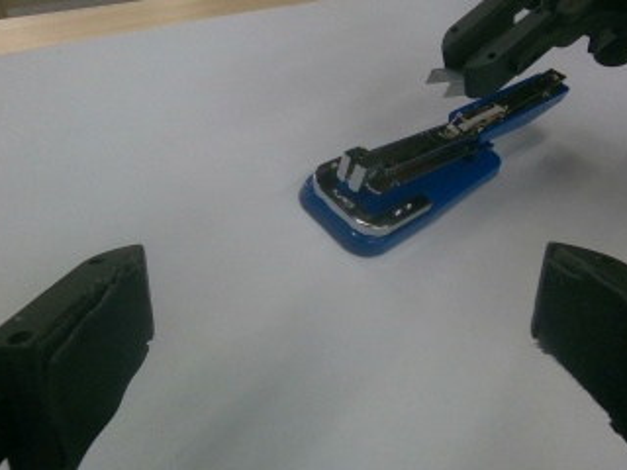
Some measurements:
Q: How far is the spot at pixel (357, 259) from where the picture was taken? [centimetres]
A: 21 centimetres
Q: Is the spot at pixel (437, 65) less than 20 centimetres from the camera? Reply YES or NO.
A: NO
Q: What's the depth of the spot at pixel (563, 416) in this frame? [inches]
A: 7 inches
